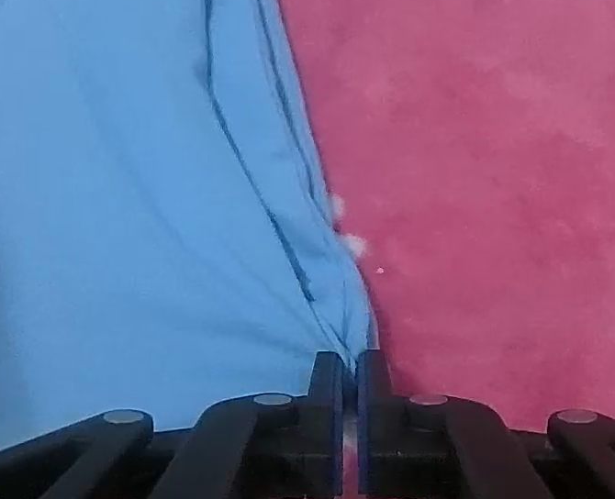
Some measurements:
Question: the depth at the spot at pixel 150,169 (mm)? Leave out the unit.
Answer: 197

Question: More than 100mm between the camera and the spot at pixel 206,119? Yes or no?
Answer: yes

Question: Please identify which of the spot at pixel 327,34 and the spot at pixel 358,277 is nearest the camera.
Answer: spot at pixel 358,277

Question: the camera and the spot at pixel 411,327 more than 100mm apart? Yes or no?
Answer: yes

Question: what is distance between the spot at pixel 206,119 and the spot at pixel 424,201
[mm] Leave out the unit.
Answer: 70

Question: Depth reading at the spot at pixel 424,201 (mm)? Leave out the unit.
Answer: 193

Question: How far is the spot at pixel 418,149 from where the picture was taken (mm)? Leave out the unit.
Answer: 198

